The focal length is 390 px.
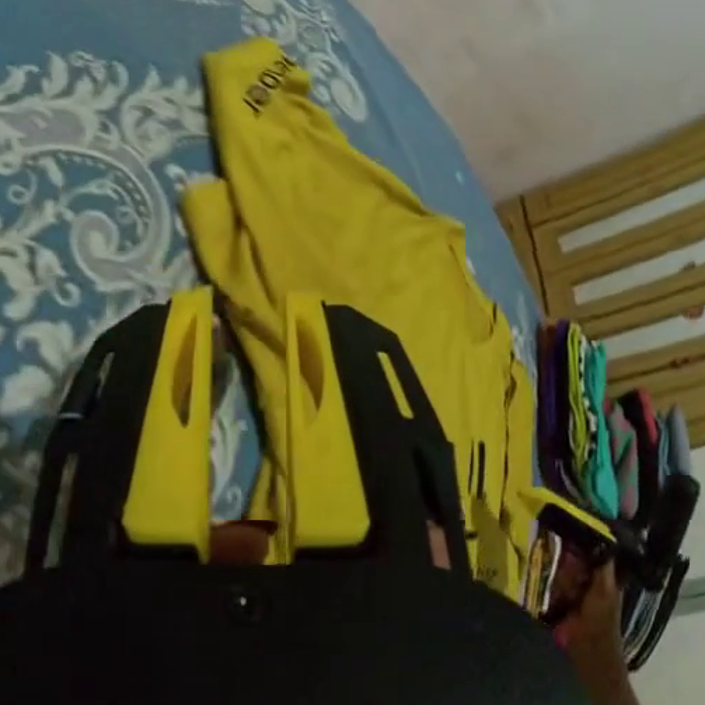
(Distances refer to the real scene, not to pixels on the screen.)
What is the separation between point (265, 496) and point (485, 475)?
1.569 ft

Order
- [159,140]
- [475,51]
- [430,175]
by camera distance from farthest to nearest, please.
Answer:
[475,51] → [430,175] → [159,140]

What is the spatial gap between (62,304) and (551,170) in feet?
12.31

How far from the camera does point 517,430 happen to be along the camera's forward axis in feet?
2.79

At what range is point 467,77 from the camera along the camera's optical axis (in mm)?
2513

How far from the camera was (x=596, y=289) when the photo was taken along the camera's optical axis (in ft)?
8.30

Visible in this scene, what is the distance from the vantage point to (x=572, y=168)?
2.97 m

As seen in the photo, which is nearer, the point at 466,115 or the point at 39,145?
the point at 39,145

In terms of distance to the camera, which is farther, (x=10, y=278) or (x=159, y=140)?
(x=159, y=140)

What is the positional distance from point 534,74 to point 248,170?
122.80 inches

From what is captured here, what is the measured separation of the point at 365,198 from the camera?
0.51 metres

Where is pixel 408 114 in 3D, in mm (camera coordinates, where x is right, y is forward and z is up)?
(145, 762, 501)

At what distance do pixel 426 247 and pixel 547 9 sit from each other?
2.75 m

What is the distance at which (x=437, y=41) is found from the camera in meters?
2.30

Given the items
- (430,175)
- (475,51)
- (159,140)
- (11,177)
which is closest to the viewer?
(11,177)

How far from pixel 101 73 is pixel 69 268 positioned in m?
0.18

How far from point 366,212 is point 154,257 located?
0.31 m

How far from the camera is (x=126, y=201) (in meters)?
0.24

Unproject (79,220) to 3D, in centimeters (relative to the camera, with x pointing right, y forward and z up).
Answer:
(-18.0, 21.0, 8.7)

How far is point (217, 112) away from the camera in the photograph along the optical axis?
1.014 ft

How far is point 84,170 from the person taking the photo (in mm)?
215

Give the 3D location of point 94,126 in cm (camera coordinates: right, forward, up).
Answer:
(-18.8, 22.2, 17.1)

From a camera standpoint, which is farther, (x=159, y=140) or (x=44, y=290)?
(x=159, y=140)
